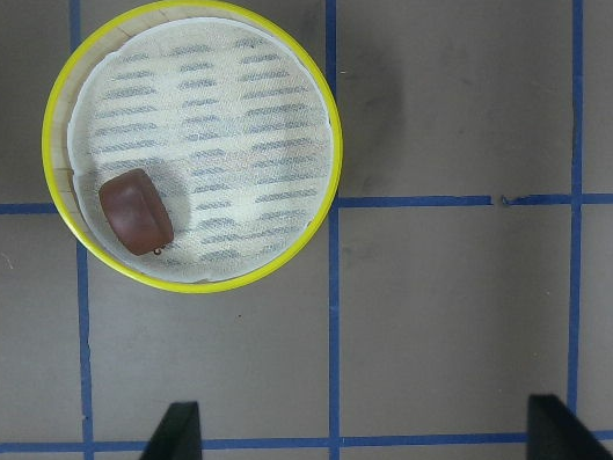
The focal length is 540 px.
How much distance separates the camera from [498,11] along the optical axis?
49.7cm

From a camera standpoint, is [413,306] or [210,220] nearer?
[210,220]

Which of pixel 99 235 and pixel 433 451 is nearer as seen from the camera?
pixel 99 235

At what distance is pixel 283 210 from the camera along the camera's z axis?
430mm

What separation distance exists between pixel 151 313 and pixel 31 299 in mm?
117

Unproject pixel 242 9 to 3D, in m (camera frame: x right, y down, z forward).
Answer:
(-0.046, -0.160, 0.385)

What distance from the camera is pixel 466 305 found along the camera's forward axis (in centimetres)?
52.7

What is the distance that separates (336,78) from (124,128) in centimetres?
20.1

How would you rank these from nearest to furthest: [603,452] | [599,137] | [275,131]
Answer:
[603,452] < [275,131] < [599,137]

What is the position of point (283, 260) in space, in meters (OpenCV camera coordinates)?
(-0.018, 0.023, 0.416)

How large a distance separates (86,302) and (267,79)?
28.7 centimetres

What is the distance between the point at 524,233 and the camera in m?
0.518

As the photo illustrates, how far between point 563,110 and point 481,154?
0.090 metres

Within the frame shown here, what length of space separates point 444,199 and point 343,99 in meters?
0.138

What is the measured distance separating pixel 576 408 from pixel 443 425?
0.445 feet

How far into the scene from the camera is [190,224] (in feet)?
1.426

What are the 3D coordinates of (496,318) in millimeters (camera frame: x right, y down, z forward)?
(188, 87, 527)

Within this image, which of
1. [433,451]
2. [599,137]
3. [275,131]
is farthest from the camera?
[433,451]

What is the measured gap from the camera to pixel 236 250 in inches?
17.10

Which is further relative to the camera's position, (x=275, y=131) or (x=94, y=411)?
(x=94, y=411)

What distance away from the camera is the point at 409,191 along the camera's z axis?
51.6cm

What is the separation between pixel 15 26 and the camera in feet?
1.662

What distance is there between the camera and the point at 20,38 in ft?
1.666
